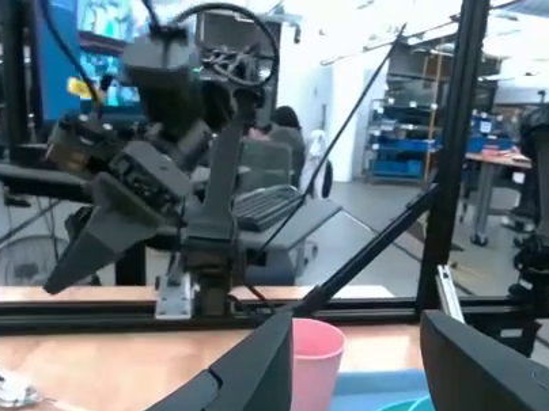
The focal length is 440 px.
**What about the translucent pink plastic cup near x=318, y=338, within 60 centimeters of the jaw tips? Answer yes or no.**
Yes.

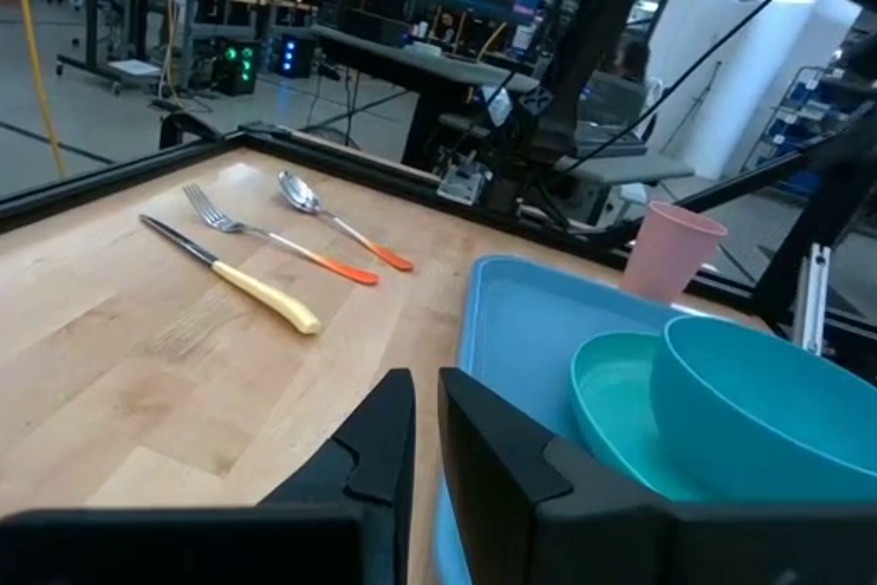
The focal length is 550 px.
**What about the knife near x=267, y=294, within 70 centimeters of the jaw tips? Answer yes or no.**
Yes.

